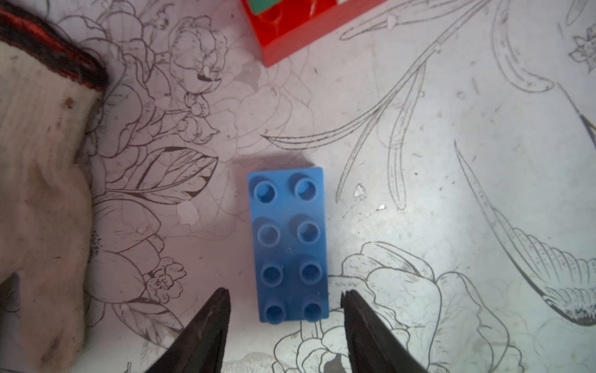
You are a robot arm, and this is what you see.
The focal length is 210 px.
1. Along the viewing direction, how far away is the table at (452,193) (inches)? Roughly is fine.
I'd estimate 4in.
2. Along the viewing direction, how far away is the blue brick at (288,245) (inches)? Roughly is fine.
I'd estimate 4in.
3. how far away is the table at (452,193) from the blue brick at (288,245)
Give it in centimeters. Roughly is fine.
Around 9cm.
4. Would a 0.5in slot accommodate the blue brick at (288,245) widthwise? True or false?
false
